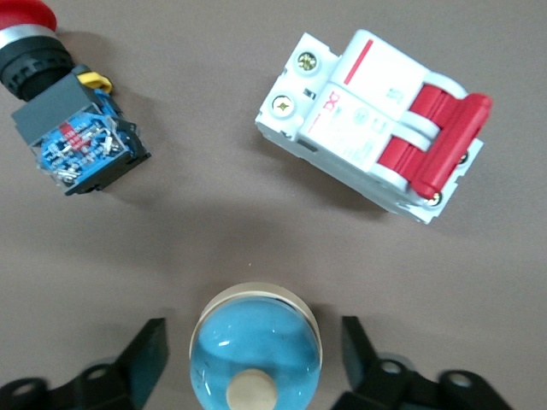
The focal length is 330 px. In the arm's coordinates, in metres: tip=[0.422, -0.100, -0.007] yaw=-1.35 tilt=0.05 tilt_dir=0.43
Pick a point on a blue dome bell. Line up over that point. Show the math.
Blue dome bell: pixel (255, 352)
Going straight down, the gripper lands at: (253, 326)
Offset right in the image ≈ 0.002 m
Offset up in the image ≈ 0.002 m
Image right, in the arm's axes = (cos(yaw), sin(yaw)) = (cos(-1.35), sin(-1.35)) = (0.219, -0.976)
Image up, in the arm's axes = (-sin(yaw), cos(yaw)) = (0.976, 0.219)
Move = offset right × image right + offset up × image up = 0.002 × (0.219, -0.976) + 0.002 × (0.976, 0.219) = (0.002, -0.002) m
Goal = tip + move = (0.422, -0.100) + (0.002, -0.002) = (0.424, -0.102) m
Length of the move = √(0.002² + (-0.002)²) = 0.003 m
Lined up already (within 0.02 m)? 0.003 < 0.02, so yes
